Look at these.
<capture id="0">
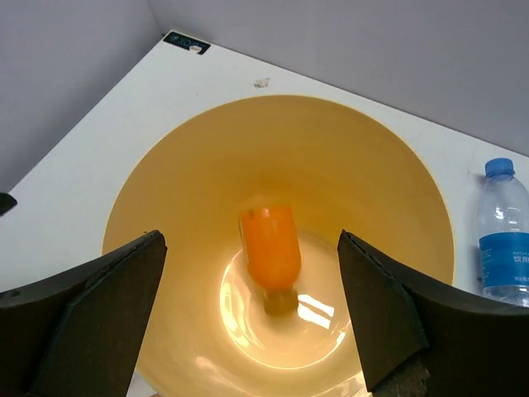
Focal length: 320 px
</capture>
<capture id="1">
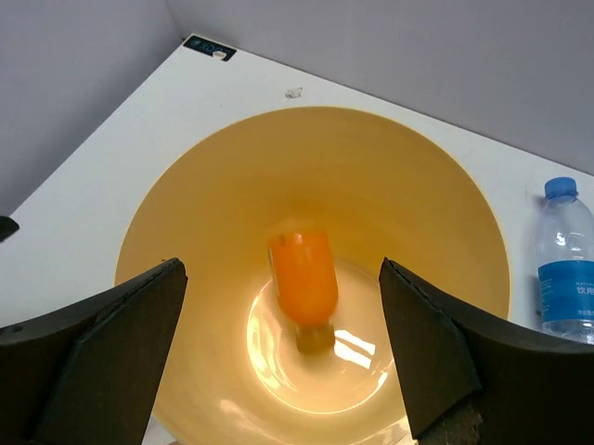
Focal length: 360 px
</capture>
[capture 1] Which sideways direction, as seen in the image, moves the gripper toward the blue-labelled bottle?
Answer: Right
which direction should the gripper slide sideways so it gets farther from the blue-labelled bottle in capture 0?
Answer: Left
